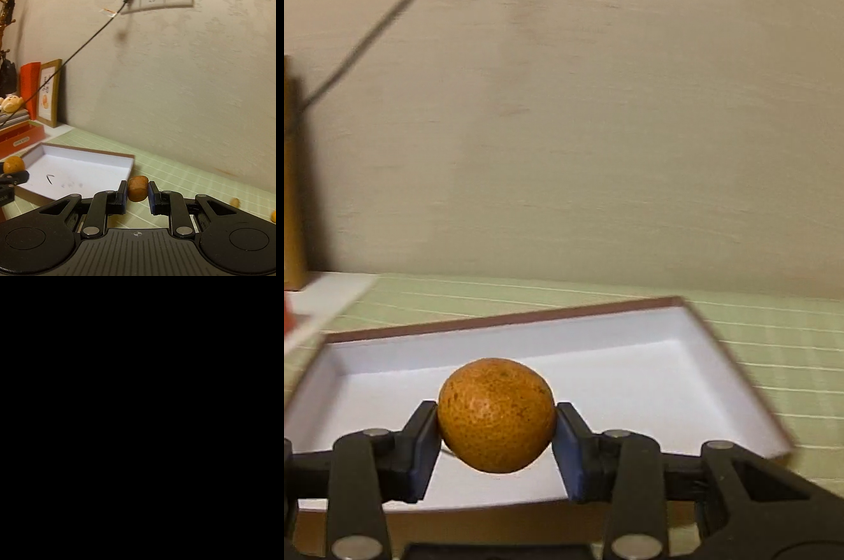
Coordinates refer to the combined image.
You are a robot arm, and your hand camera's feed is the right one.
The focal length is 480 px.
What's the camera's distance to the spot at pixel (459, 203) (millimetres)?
Approx. 585 millimetres.
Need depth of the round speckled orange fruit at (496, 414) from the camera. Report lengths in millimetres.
Approx. 124 millimetres.
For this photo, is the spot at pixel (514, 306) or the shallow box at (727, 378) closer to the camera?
The shallow box at (727, 378).
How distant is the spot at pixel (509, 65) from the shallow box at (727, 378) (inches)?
Approx. 15.7 inches.
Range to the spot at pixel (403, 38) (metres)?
Approx. 0.513 metres.
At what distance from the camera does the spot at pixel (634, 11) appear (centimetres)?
Approx. 44.4 centimetres.
